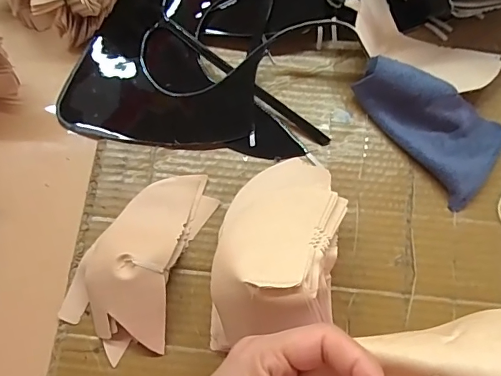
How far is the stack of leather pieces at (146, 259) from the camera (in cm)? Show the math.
Edges: (185, 175), (114, 367)
Real span ~ 16.9 cm
Apparent span = sqrt((185 - 114)**2 + (367 - 175)**2) = 205 px
Focal length ~ 440 px
Depth = focal length * real span / apparent span = 440 * 16.9 / 205 = 36.3 cm
